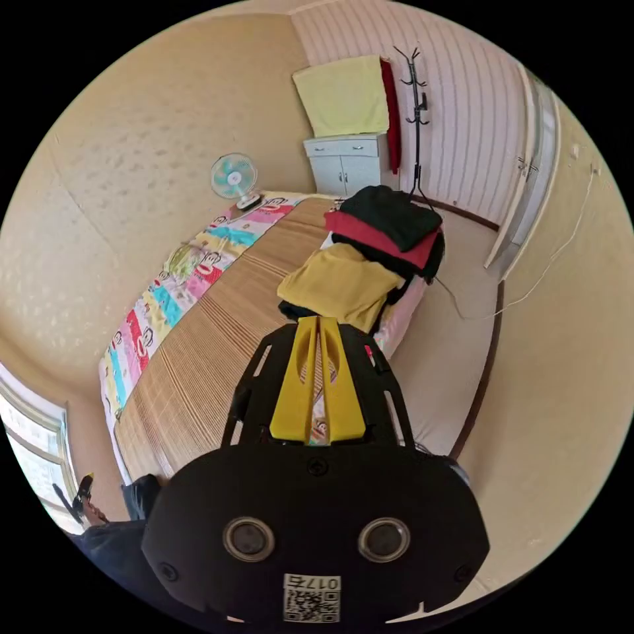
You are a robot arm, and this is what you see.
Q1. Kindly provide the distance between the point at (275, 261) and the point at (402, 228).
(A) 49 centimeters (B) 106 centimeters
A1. A

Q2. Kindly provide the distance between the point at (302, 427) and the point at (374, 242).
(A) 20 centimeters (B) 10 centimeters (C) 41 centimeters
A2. C

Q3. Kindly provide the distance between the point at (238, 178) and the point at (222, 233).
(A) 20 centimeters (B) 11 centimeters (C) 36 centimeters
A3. C

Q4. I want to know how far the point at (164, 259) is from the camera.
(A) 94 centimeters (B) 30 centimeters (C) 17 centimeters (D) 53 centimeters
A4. A

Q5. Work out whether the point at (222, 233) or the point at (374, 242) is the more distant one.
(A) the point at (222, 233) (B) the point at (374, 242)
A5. A

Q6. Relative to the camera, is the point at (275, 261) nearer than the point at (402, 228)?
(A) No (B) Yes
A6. A

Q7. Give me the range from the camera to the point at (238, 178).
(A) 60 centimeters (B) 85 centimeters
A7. B

